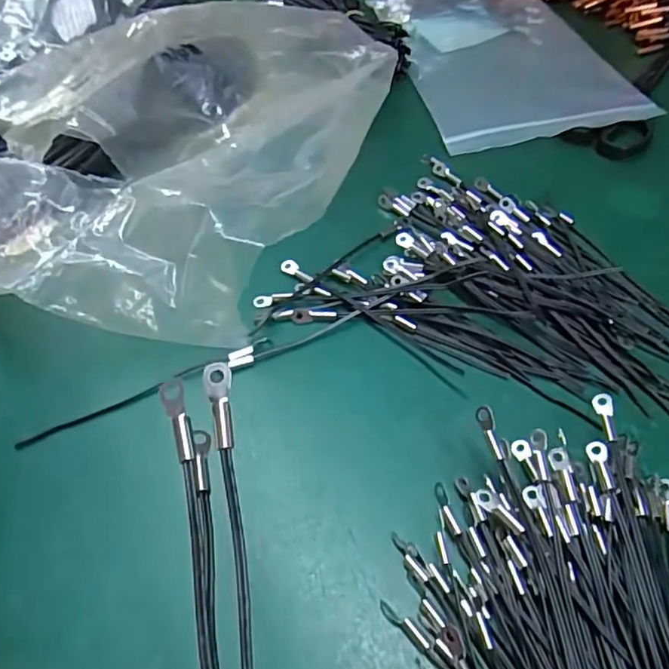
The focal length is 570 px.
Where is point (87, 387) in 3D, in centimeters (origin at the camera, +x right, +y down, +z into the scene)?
(-12.3, 2.6, 29.4)

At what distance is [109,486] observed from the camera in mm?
262

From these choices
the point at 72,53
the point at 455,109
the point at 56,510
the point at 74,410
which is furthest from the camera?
the point at 72,53

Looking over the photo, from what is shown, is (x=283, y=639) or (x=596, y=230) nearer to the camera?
(x=283, y=639)

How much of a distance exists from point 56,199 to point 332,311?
0.476 ft

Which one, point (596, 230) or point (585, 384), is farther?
point (596, 230)

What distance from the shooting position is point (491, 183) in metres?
0.36

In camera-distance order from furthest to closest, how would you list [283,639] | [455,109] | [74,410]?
[455,109], [74,410], [283,639]

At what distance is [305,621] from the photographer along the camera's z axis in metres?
0.22

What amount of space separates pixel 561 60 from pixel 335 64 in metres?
0.18

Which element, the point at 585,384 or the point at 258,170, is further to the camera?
the point at 258,170

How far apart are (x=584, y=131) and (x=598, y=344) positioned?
18.1 centimetres

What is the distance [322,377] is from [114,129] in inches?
6.14

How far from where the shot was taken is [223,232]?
0.26m

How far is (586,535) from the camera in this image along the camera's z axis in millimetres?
217

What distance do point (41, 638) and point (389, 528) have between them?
139mm

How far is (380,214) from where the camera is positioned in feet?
1.17

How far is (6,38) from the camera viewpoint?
458mm

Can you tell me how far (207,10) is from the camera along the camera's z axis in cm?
42.5

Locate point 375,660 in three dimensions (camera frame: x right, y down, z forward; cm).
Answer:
(1.6, 12.1, 21.3)

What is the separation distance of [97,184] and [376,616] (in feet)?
0.77

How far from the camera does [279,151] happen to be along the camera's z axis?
0.33m

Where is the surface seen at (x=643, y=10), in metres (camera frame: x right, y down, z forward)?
(0.254, -0.267, 0.456)
